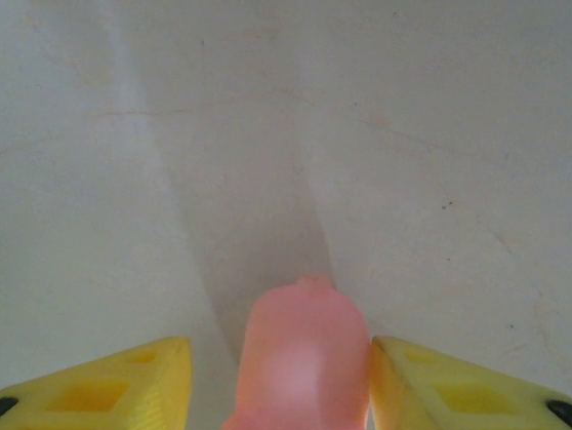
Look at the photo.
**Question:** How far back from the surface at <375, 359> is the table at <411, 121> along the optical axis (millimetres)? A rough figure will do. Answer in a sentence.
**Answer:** From the viewpoint, the table at <411, 121> is farther than the surface at <375, 359> by approximately 23 mm.

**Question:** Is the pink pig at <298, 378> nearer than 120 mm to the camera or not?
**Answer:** Yes

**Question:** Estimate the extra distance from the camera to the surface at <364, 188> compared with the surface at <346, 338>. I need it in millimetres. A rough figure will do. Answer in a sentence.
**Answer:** Along the viewing axis, the surface at <364, 188> lies beyond the surface at <346, 338> by 26 mm.

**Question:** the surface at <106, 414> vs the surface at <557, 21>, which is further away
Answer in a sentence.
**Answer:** Of the surface at <106, 414> and the surface at <557, 21>, the one with the larger depth is the surface at <557, 21>.

